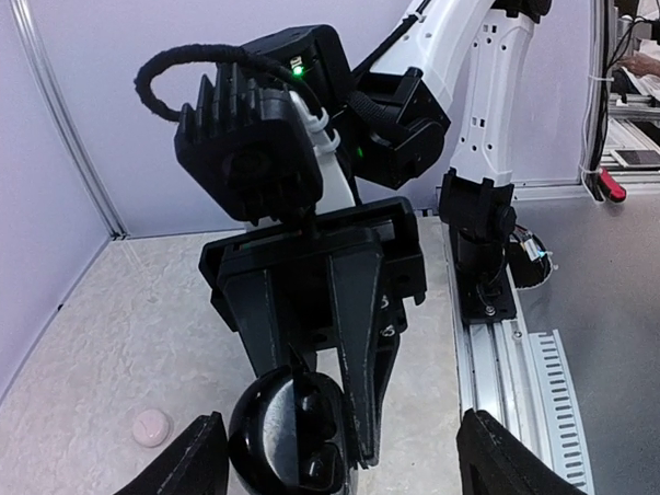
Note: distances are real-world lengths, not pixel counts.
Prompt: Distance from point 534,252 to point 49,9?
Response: around 0.975 meters

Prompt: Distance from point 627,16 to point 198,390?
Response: around 0.822 meters

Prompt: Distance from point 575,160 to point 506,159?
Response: around 0.332 meters

